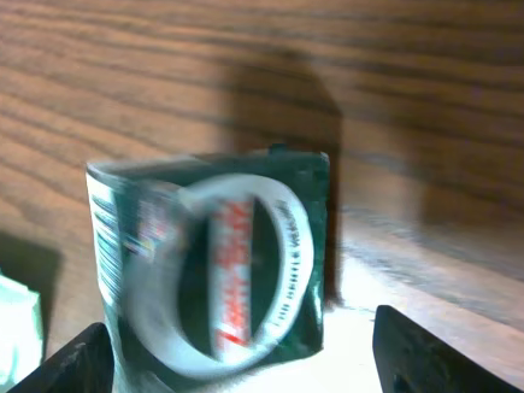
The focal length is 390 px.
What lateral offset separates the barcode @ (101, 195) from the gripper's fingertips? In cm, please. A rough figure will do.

3 cm to the left

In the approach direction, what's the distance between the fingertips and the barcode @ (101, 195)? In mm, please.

12 mm

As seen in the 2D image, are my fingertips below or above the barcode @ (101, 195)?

below

